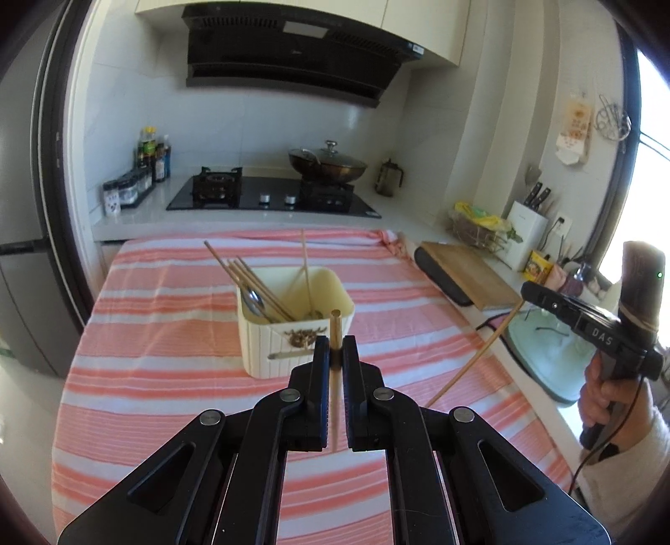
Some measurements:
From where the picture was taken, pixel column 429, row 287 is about 69.6 cm away.
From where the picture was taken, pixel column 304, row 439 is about 6.3 cm away.
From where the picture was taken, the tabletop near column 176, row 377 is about 33.0 cm away.
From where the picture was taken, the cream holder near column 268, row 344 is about 33.3 cm away.
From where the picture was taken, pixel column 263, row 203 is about 82.4 cm away.
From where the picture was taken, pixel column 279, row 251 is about 69.0 cm away.
